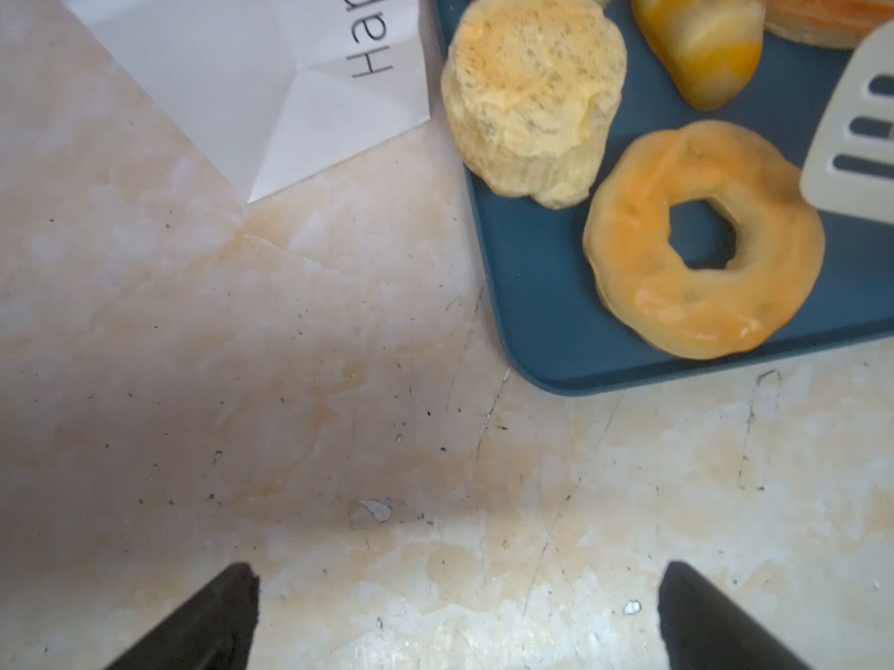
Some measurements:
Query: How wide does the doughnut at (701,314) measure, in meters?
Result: My estimate is 0.10 m.
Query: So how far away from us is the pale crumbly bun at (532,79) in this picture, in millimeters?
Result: 177 mm or so.
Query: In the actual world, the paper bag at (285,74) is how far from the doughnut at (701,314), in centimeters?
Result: Straight line: 20 cm.
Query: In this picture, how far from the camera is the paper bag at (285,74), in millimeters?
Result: Looks like 171 mm.
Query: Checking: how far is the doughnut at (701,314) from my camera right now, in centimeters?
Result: The camera is 18 cm from the doughnut at (701,314).
